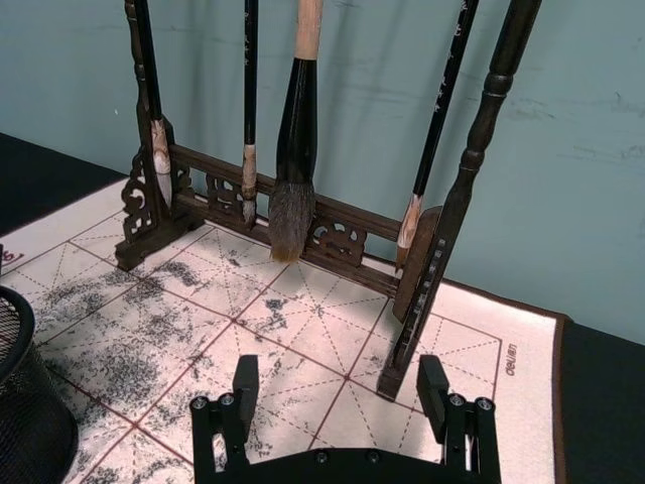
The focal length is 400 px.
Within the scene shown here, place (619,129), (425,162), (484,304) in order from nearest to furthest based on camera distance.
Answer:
(425,162)
(619,129)
(484,304)

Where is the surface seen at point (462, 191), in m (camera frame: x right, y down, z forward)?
(0.082, -0.030, 0.229)

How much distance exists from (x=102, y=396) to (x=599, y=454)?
1.070ft

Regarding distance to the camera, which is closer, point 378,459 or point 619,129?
point 378,459

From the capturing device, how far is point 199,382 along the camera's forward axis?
27.3cm

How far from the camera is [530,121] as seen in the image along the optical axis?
306 mm

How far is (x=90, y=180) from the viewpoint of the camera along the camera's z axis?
482mm

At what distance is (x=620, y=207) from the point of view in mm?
308

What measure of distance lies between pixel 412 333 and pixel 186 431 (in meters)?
0.16

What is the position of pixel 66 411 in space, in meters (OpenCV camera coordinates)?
(-0.150, 0.100, 0.232)

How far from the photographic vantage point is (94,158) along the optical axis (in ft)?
1.74

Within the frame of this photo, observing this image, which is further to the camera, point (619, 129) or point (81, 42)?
point (81, 42)

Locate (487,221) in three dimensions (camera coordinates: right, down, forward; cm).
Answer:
(15.0, -1.9, 35.5)

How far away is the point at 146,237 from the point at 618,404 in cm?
40.6

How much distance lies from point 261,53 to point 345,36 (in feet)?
0.28

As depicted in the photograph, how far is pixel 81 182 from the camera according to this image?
1.568 feet

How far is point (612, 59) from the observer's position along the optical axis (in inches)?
10.62

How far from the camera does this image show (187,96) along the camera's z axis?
0.42 m

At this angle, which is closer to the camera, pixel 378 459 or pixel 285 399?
pixel 378 459

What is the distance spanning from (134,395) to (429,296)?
206 millimetres

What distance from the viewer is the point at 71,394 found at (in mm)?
256

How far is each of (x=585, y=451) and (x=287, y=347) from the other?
0.21m

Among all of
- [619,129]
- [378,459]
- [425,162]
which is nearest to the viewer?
[378,459]
